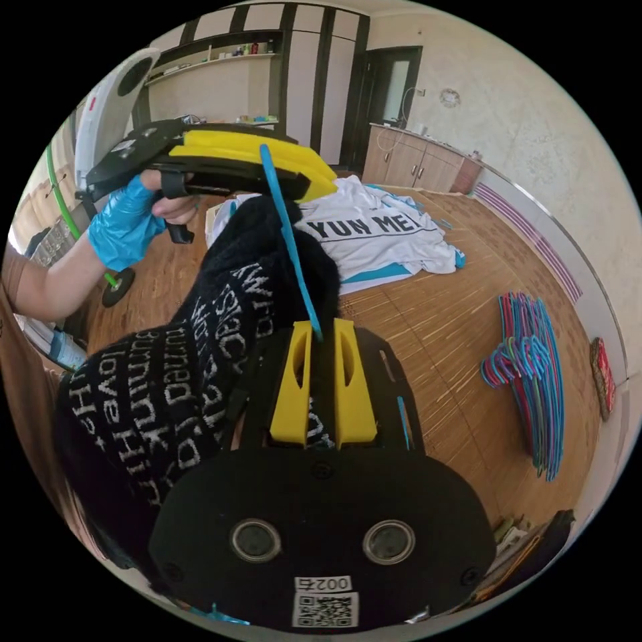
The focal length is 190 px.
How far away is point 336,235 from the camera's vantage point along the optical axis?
0.50 metres

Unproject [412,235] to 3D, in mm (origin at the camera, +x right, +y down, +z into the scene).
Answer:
(294, -294, 538)

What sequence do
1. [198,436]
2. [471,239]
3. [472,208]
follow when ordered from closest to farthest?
[198,436] → [471,239] → [472,208]

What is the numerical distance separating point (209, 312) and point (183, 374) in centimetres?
12.9

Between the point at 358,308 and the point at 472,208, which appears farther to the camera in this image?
the point at 472,208

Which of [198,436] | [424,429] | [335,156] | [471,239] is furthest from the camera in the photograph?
[335,156]

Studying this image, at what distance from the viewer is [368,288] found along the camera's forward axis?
1.349 ft

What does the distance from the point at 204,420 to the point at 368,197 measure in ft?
2.84

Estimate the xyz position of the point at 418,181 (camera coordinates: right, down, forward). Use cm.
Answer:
(92.8, -138.8, 137.3)

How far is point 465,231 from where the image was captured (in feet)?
2.30

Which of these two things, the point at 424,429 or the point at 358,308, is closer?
the point at 424,429

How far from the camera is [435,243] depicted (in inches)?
20.38

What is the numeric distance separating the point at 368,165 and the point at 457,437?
267.1 centimetres

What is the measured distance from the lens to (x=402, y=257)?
0.46m

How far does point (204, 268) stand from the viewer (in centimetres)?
36.7

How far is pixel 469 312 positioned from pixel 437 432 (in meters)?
0.33

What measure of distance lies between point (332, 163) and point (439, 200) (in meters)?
2.63

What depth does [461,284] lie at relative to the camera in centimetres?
46.8

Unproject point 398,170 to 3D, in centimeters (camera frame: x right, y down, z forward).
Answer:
(79.8, -161.2, 148.7)

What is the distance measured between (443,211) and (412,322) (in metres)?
0.88

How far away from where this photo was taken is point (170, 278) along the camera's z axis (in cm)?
115.5

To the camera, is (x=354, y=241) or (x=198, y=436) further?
(x=354, y=241)

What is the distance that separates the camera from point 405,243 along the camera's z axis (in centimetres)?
49.3
